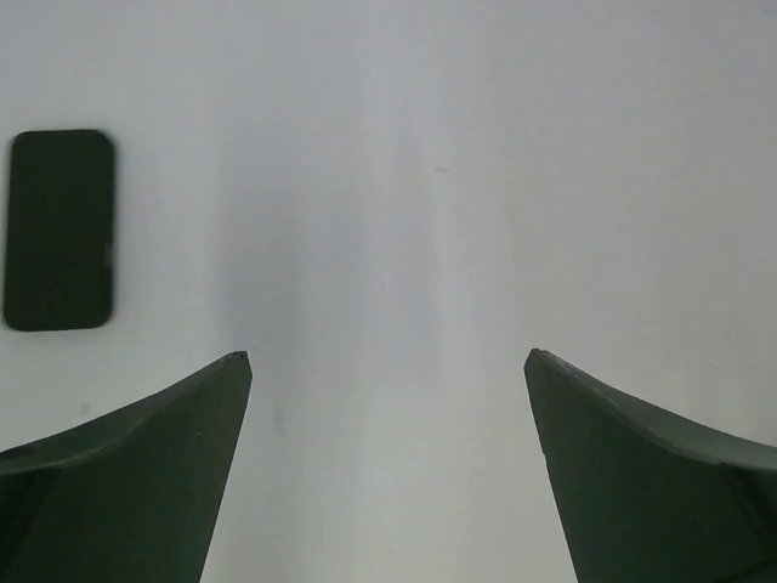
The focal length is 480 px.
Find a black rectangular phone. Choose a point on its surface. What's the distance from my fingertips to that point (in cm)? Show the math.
Where the fingertips would meet: pixel (386, 351), depth ~ 14.9 cm
Black rectangular phone: pixel (57, 231), depth ~ 34.4 cm
Ahead = object depth - fingertip depth = 34.4 - 14.9 = 19.5 cm
Right of the fingertips ~ -24.4 cm
Down from the fingertips ~ -6.5 cm
Distance = sqrt(ahead**2 + right**2 + down**2) = sqrt(19.5**2 + (-24.4)**2 + (-6.5)**2) = 31.9 cm
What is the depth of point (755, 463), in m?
0.060
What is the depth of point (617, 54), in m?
0.401
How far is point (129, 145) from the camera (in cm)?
36.4
